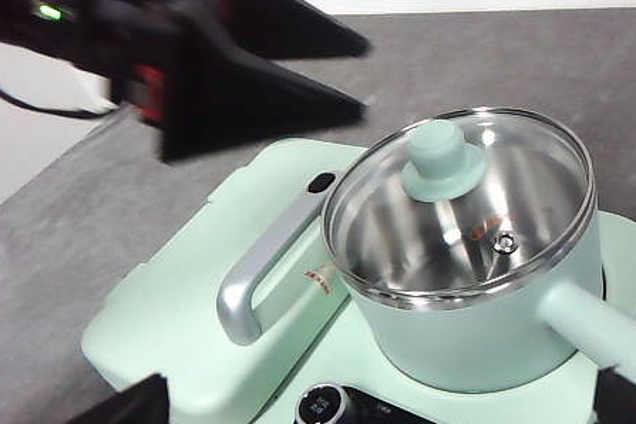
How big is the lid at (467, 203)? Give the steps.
Physical span ≈ 15.1 cm
Edges: (333, 256), (588, 156)
Apparent span = √((588 - 333)² + (256 - 156)²) = 274 px
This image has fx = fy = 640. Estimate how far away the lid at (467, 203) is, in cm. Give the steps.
Distance from the camera = focal length · physical span / apparent span = 640 · 15.1 / 274 = 35.3 cm
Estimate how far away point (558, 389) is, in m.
0.36
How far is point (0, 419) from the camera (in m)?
0.56
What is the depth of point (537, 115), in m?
0.38
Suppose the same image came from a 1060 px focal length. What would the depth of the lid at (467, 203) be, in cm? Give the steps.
Distance from the camera = focal length · physical span / apparent span = 1060 · 15.1 / 274 = 58.4 cm
